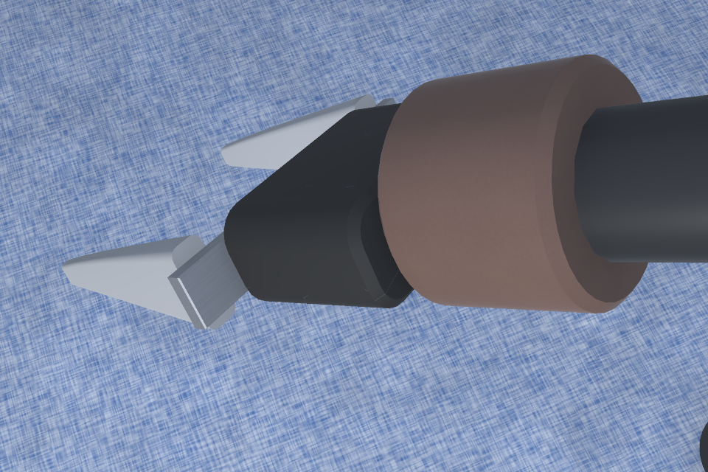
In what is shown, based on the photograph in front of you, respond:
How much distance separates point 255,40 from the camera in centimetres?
76.9

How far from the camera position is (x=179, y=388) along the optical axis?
25.39 inches

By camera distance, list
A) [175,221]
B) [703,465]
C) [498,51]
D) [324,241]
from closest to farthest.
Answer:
[324,241] → [703,465] → [175,221] → [498,51]

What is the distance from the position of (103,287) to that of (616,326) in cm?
45.8

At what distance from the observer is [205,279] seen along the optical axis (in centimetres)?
27.3

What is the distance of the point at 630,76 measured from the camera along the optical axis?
2.490 feet

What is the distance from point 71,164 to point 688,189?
0.608 meters

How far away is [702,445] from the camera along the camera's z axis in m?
0.623

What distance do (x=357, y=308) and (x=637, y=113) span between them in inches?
18.50

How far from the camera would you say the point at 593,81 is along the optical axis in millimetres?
226

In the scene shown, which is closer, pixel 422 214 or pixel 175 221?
pixel 422 214

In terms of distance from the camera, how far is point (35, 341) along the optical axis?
658 mm

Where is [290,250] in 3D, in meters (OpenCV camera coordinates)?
(-0.019, 0.004, 0.257)

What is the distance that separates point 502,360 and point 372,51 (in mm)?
295

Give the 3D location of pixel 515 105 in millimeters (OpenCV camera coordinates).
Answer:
(41, -33, 219)

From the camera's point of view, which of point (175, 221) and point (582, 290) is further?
point (175, 221)

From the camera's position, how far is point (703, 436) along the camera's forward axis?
2.048ft

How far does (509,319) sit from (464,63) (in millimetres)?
236

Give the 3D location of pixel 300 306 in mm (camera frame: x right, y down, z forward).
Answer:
(-41, 55, 671)

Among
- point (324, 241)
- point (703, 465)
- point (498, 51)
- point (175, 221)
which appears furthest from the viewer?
point (498, 51)

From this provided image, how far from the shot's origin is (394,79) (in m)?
0.755

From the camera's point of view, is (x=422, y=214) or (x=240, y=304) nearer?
(x=422, y=214)

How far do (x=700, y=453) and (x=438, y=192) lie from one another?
1.602 feet
